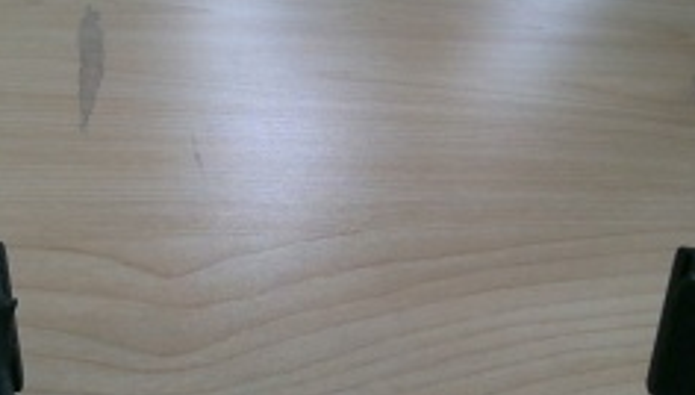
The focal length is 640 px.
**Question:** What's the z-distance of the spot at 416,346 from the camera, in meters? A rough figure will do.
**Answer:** 0.16 m

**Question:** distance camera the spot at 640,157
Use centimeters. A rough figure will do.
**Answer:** 27 cm

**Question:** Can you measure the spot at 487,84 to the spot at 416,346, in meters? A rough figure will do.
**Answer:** 0.16 m

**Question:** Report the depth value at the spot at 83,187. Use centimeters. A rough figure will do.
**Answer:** 18 cm

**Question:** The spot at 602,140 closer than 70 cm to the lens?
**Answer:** yes

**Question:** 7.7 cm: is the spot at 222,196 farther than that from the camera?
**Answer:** yes

